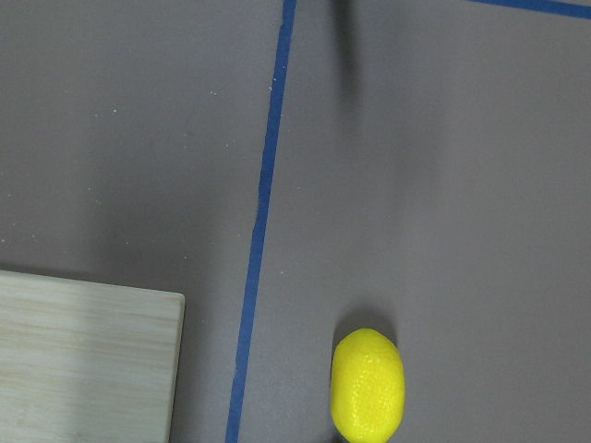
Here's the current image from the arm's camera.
Question: How far away does the point at (358, 89) sit from the point where this was shot, in centimeters? A rough figure will do.
Answer: 34 centimeters

Question: Any idea how far the point at (496, 367) is from the point at (220, 346), in centimeters? A rough figure will do.
Answer: 22 centimeters

Question: Let me know whether the point at (208, 198) is farther from the camera than 20 centimeters. Write 1 for yes and 0 for no.
Answer: 1

